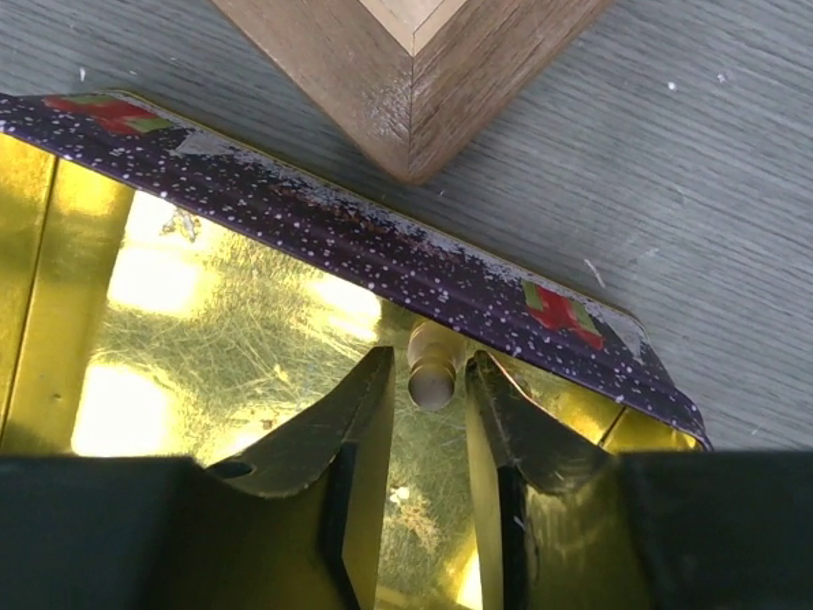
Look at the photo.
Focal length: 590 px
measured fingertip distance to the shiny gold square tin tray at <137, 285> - 0.086 meters
